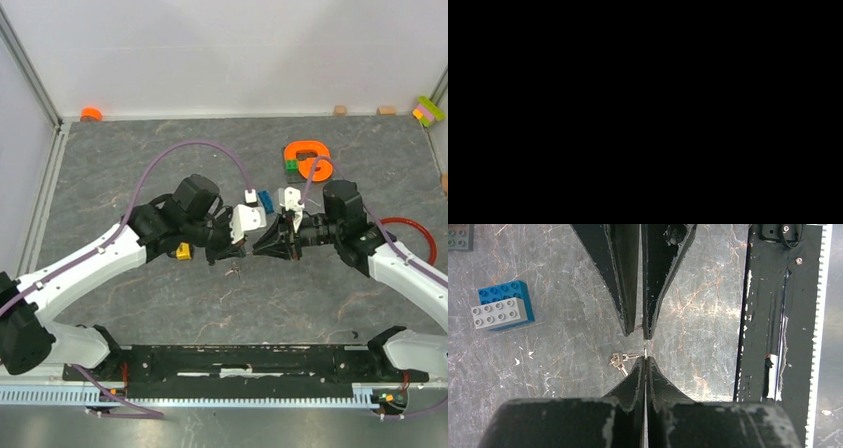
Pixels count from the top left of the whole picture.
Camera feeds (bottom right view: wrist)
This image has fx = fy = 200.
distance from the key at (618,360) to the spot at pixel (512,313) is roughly 16.5 centimeters
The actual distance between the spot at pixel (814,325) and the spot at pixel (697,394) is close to 21.8 centimeters.
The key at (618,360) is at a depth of 31.6 centimeters.
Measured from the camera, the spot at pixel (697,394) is 32.1 centimeters away.
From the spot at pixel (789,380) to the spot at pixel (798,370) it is 2.1 centimeters.
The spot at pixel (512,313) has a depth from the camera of 28.4 centimeters.
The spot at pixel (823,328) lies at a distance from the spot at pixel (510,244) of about 52.6 centimeters.
